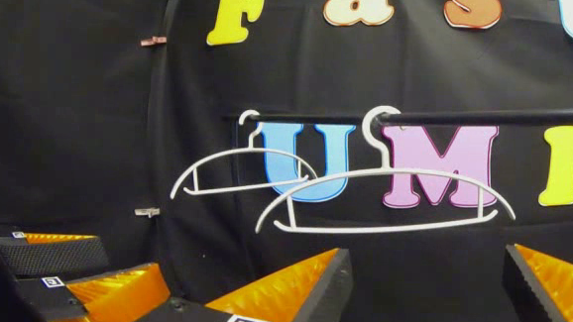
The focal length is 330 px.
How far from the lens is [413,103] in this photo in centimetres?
86.8

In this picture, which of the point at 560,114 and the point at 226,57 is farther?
the point at 226,57

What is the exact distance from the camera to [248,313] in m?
0.10

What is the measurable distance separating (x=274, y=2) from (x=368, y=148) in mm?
660

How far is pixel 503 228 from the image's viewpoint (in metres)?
0.79

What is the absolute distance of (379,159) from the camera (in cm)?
90.2

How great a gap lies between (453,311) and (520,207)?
490mm

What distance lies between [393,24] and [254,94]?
0.53m

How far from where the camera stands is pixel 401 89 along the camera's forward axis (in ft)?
2.88

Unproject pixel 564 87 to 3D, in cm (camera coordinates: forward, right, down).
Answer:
(68.0, 85.5, -24.1)

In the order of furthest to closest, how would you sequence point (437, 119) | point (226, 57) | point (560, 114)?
point (226, 57) > point (437, 119) > point (560, 114)

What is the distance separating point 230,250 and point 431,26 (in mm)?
1152

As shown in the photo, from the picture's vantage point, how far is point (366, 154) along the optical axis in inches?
36.09

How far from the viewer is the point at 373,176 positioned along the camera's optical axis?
3.011 feet

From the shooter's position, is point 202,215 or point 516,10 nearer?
point 516,10

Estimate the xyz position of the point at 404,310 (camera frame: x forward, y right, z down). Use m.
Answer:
(0.946, 0.338, 0.607)

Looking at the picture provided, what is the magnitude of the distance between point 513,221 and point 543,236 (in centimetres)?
13.8

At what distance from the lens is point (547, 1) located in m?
0.66

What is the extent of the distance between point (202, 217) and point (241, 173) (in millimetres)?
272

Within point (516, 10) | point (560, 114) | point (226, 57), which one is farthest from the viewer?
point (226, 57)

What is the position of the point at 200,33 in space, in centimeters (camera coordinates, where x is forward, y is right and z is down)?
(110.0, -36.8, -50.6)

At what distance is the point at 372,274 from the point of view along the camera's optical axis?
96.4cm
